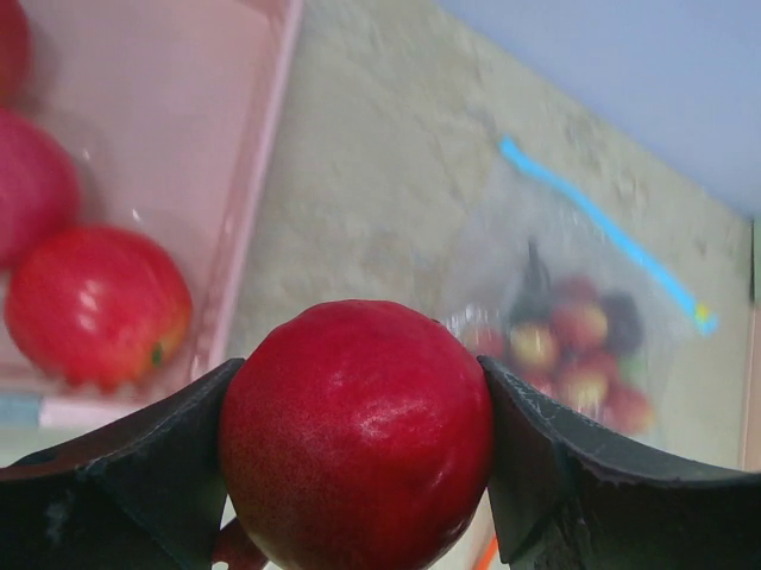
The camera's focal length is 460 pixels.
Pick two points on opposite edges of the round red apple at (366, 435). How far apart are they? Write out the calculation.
Physical size ≈ 6.4 cm
Opposite edges: (219, 435), (491, 435)
Size in pixels = 491 − 219 = 272 px
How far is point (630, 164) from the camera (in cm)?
48.4
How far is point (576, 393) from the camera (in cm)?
30.7
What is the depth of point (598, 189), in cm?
45.8
